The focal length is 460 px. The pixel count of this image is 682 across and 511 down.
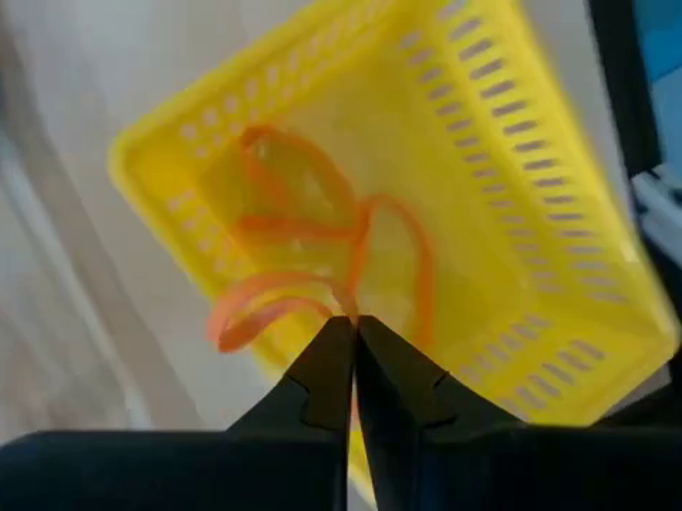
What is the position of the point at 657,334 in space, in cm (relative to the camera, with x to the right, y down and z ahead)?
(10.4, 2.6, 15.6)

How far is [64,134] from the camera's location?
151 mm

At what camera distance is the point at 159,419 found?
0.568 ft

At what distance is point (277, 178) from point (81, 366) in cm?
10.0

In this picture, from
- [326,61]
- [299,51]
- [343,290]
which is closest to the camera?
[299,51]

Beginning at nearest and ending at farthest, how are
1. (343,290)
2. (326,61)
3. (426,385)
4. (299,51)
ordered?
1. (426,385)
2. (299,51)
3. (326,61)
4. (343,290)

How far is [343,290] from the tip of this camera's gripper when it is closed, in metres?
0.07

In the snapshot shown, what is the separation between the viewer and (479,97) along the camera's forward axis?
0.16 meters

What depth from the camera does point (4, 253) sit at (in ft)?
0.49

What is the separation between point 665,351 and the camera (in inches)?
6.09

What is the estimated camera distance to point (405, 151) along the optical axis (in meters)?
0.18

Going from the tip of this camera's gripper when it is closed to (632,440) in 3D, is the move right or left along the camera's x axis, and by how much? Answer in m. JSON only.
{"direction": "right", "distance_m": 0.019}

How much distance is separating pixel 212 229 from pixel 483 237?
0.364ft

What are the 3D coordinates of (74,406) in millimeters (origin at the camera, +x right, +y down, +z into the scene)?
(-99, 56, 164)

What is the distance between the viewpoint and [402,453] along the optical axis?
0.222 ft

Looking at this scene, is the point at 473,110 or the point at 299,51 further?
the point at 473,110

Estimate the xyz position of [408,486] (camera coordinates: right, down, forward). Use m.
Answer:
(0.009, 0.033, 0.065)

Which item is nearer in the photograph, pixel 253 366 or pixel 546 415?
pixel 546 415

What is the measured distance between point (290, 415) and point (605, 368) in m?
0.14

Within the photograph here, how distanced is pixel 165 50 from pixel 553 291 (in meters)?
0.17

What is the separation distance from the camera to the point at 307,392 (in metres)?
0.07

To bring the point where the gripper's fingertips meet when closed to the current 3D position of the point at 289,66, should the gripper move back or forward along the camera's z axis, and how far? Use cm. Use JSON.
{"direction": "forward", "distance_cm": 2.1}

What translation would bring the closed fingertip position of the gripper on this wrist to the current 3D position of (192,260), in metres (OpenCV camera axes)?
(-0.042, -0.019, 0.007)

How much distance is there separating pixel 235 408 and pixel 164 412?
0.089 ft

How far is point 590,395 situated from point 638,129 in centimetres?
12.6

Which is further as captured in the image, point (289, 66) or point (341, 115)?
point (341, 115)

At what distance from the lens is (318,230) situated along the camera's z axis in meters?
0.17
